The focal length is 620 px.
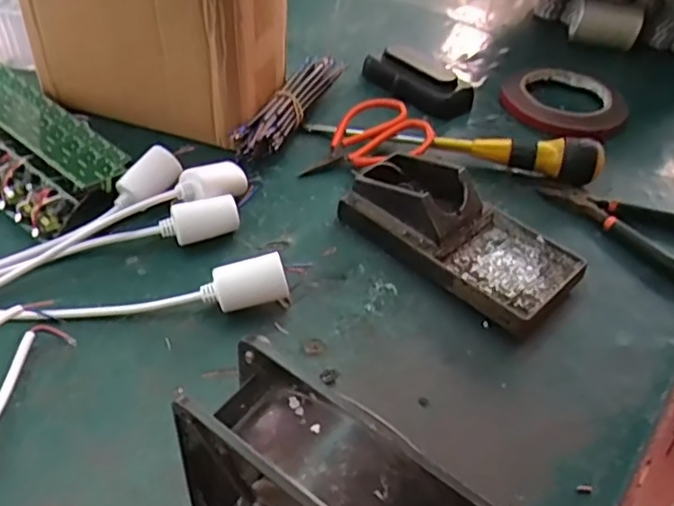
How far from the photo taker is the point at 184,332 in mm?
377

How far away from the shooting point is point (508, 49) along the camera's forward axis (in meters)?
0.71

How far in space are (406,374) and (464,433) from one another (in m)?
0.05

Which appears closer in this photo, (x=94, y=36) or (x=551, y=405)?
(x=551, y=405)

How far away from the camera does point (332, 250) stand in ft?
1.44

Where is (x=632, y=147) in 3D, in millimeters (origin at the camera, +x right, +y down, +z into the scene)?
(271, -97, 582)

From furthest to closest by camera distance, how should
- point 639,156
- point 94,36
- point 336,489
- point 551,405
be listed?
point 639,156
point 94,36
point 551,405
point 336,489

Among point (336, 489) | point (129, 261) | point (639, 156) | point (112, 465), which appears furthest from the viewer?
point (639, 156)

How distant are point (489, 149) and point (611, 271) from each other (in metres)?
0.14

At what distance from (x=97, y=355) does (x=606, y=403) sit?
0.30 metres

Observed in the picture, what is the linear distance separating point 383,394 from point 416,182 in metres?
0.19

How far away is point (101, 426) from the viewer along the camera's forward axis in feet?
1.08

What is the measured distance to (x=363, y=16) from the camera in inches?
28.20

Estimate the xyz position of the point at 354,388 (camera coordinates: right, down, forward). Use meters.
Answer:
(0.010, 0.079, 0.360)

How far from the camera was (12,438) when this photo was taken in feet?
1.04

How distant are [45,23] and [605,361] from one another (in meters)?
0.47

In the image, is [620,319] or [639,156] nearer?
[620,319]

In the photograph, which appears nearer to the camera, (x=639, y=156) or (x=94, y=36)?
(x=94, y=36)

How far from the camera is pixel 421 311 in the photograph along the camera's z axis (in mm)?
406

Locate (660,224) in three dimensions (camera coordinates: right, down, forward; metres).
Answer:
(0.236, -0.021, 0.464)

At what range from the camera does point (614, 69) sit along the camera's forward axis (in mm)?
694

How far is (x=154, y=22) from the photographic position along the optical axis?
437mm

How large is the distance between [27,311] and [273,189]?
199mm
